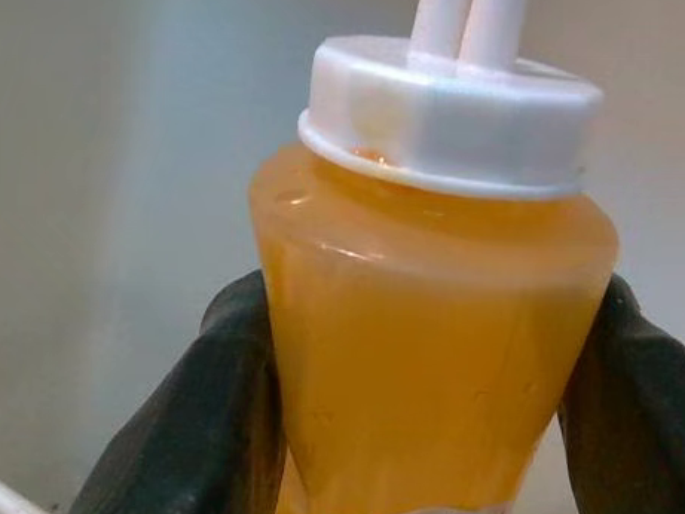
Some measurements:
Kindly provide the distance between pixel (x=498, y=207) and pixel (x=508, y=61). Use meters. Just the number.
0.016

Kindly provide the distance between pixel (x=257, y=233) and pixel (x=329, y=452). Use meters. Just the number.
0.029

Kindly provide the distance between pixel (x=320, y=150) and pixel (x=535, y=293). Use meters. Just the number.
0.028

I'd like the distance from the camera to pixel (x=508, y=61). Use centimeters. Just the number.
6.6

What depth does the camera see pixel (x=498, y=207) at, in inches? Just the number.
2.5

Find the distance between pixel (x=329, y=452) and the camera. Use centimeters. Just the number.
7.5

